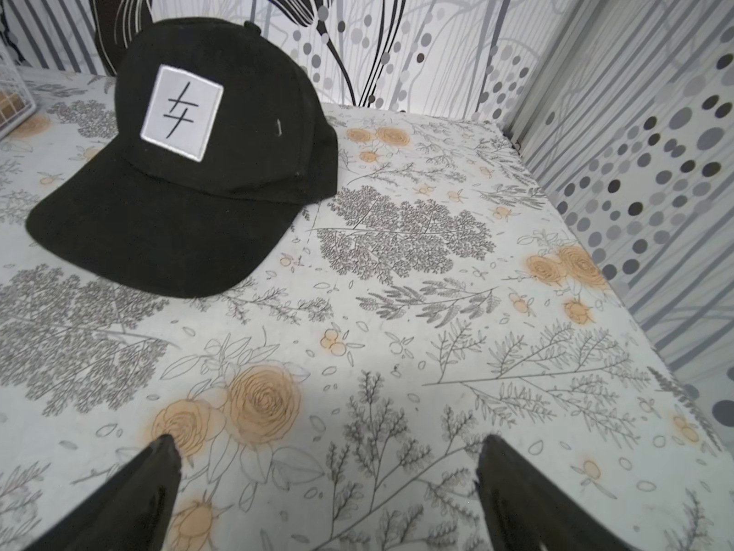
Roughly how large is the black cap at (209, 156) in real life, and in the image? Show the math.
Real size ≈ 19.2 cm
Opposite edges: (132, 287), (275, 46)
Apparent size = √((275 - 132)² + (287 - 46)²) = 280 px
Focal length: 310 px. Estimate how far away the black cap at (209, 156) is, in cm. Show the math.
Distance = focal length · real size / apparent size = 310 · 19.2 / 280 = 21.3 cm
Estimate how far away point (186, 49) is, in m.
0.21
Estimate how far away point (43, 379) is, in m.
0.16
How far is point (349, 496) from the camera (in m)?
0.15
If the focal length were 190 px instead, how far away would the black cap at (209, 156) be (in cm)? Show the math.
Distance = focal length · real size / apparent size = 190 · 19.2 / 280 = 13.0 cm
